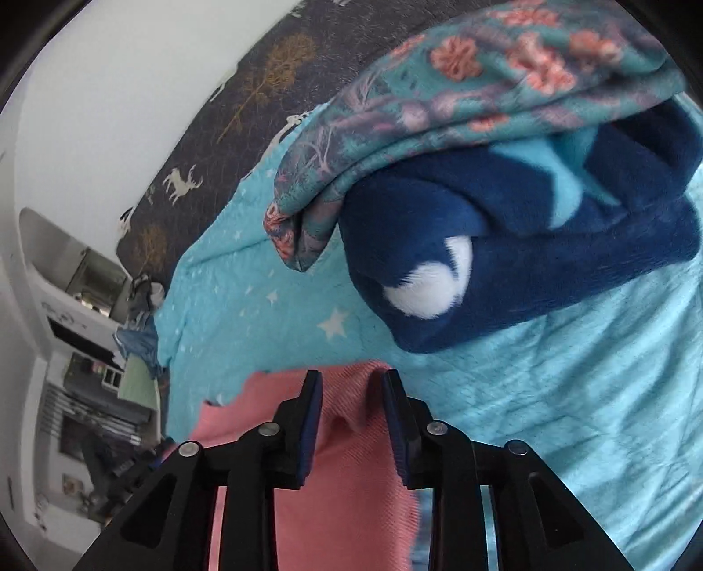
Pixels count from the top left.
**In three-dimensional space, how far apart are the navy plush garment at (527,263) and pixel (493,438)? Give it in centimetres. Number only.**
7.4

**Which object lies further away from the lens, pixel (184,320) or pixel (493,438)?**
pixel (184,320)

**ok so pixel (138,205) and the navy plush garment at (527,263), which one is further away from the camera in this shot**
pixel (138,205)

**Pixel (425,437) — depth? Give it in centimetres. Number only.**
7.5

**what depth is pixel (237,420) at
Give it in centimetres. Number only.**
22.2

**Which is nearer in depth, pixel (221,106) or pixel (547,393)?**
pixel (547,393)

